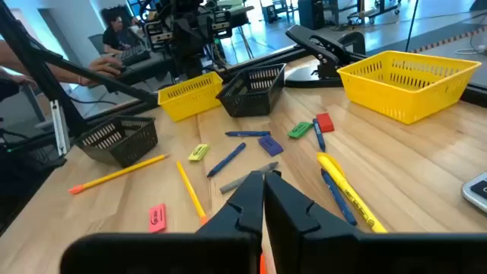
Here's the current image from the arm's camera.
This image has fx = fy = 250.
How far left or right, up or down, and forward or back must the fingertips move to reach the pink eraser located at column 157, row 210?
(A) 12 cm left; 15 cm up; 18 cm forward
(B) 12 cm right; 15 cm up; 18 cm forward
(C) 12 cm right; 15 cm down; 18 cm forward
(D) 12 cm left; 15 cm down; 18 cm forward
D

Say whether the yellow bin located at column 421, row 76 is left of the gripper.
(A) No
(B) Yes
A

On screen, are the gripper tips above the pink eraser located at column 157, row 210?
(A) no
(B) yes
B

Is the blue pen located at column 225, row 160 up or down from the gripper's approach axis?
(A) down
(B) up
A

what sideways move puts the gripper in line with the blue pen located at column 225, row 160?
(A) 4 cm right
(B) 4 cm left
B

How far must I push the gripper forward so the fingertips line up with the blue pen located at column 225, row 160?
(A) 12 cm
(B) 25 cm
B

